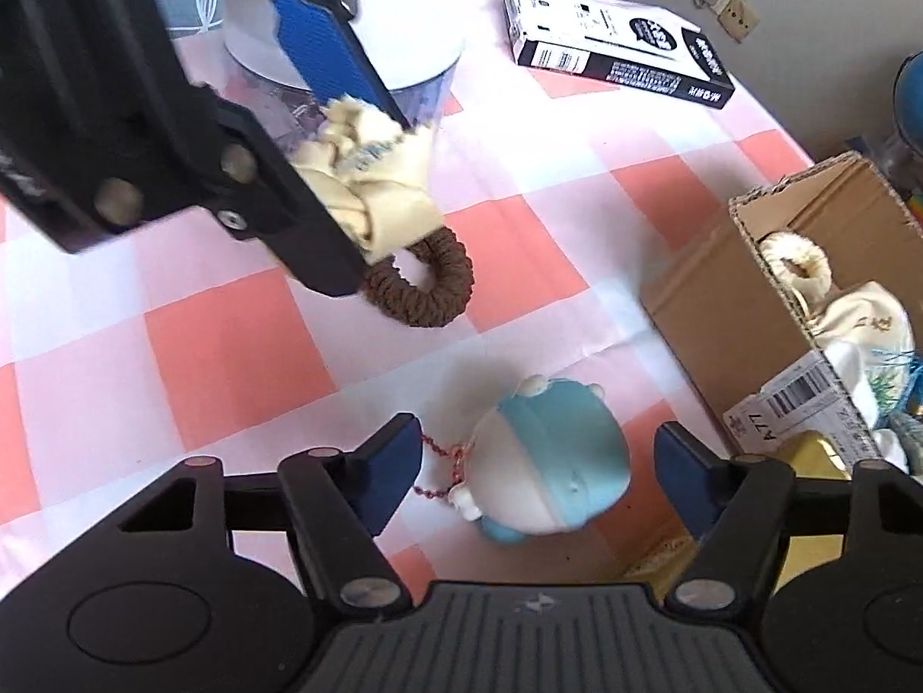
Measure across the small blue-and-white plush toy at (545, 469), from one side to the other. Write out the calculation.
Physical span ≈ 4.2 cm
Edges: (496, 406), (587, 524)
Apparent span = √((587 - 496)² + (524 - 406)²) = 149 px
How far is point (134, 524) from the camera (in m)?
0.062
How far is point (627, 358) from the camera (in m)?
0.229
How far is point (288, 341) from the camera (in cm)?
18.2
